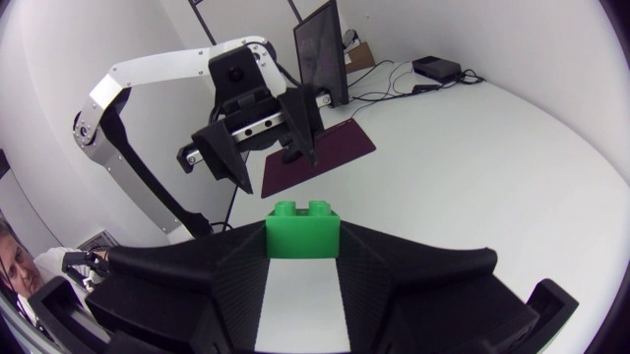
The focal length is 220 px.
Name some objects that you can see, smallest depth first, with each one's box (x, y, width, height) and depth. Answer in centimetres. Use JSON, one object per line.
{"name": "dark red mouse pad", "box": [261, 119, 115, 80], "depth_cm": 67.6}
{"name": "black box", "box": [412, 56, 50, 28], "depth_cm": 69.0}
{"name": "black computer monitor", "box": [293, 0, 55, 106], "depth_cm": 83.3}
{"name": "brown cardboard box", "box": [346, 42, 29, 31], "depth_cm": 185.5}

